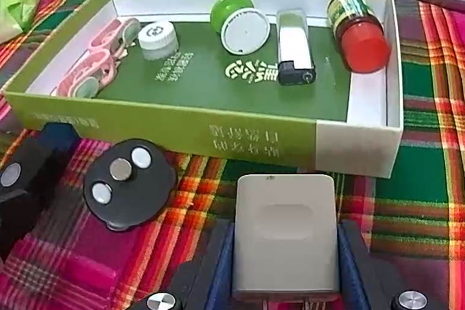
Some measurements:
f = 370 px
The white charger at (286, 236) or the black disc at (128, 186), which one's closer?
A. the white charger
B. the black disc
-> A
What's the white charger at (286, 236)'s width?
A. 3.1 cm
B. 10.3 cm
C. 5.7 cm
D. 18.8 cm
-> A
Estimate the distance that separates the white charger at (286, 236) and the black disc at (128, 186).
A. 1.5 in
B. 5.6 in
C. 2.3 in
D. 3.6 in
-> D
